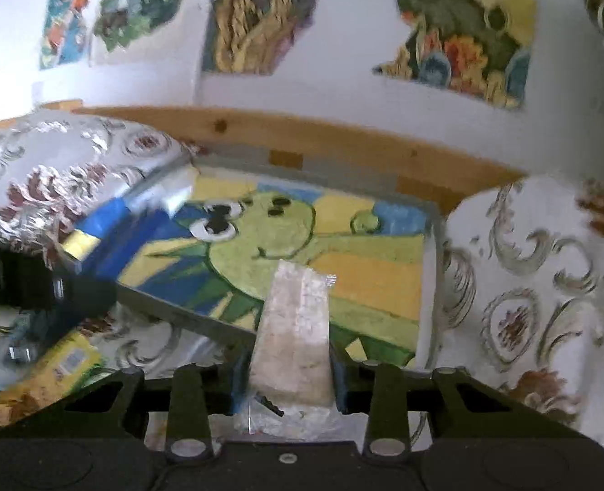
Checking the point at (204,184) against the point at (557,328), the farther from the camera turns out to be the point at (204,184).
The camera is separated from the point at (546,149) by 423 millimeters.
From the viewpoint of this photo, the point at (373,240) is 374 millimeters away.
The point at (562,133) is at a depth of 402 millimeters.
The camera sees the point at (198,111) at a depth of 490 millimeters.
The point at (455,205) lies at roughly 434 millimeters from the camera.
